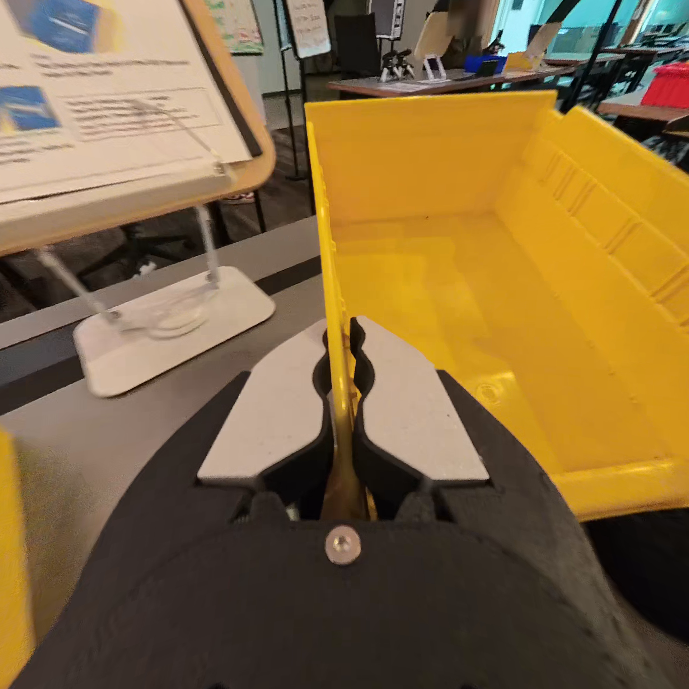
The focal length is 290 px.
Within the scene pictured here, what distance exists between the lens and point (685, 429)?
0.17 metres

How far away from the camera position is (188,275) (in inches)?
18.42

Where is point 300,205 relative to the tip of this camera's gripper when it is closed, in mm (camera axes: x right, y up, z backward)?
(-366, 1154, -2284)

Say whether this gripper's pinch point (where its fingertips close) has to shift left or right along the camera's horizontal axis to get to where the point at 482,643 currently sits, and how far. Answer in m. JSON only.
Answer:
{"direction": "right", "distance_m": 0.018}

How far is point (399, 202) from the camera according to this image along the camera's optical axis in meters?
0.30

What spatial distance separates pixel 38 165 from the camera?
23.5 centimetres

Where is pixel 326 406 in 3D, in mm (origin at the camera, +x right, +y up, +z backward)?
(-5, -17, -81)

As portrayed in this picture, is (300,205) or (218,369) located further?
(300,205)

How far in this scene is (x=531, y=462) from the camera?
6.6 cm

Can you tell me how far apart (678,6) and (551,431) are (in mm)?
7749

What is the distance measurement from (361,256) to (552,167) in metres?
0.17

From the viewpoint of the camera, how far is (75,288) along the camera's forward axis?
30.3 centimetres

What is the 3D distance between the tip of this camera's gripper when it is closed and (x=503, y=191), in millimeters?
265

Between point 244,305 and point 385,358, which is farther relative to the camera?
point 244,305

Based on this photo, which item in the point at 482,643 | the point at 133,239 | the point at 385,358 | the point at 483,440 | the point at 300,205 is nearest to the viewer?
the point at 482,643

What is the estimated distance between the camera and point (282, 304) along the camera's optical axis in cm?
41.6

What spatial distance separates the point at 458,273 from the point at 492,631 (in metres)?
0.26

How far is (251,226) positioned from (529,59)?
2902mm

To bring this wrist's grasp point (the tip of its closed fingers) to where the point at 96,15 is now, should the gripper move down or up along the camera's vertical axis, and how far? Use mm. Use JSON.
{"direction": "up", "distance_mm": 287}

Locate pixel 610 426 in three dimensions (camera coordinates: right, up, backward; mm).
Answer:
(172, -53, -187)

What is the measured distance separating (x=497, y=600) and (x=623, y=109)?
5.866 feet

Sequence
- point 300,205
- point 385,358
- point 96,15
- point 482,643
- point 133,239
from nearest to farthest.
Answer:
1. point 482,643
2. point 385,358
3. point 96,15
4. point 133,239
5. point 300,205

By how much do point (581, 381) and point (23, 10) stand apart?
20.87 inches

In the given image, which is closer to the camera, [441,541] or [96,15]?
[441,541]

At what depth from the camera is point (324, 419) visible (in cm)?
7.7

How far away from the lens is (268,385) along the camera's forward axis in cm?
8.8

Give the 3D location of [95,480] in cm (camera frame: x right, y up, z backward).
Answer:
(-21.9, -12.0, -25.5)
